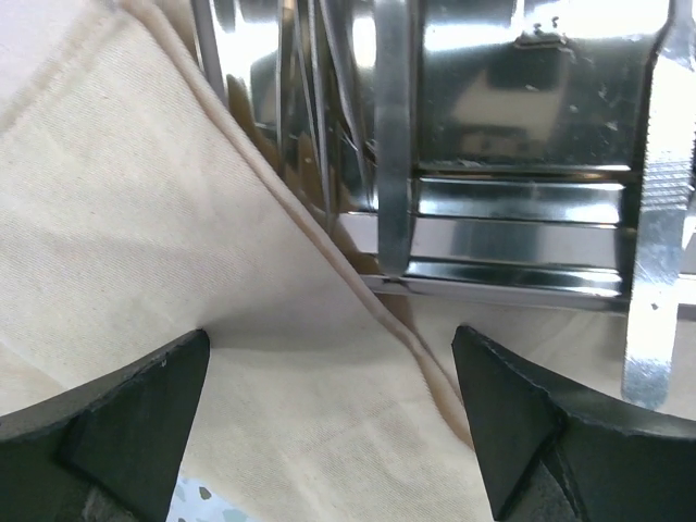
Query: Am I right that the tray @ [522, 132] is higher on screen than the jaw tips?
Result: Yes.
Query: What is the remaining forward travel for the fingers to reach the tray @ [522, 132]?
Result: About 0.022 m, forward only.
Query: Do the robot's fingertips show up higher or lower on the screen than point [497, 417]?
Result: The robot's fingertips are higher in the photo.
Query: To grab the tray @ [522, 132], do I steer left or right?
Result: Right, no doubt.
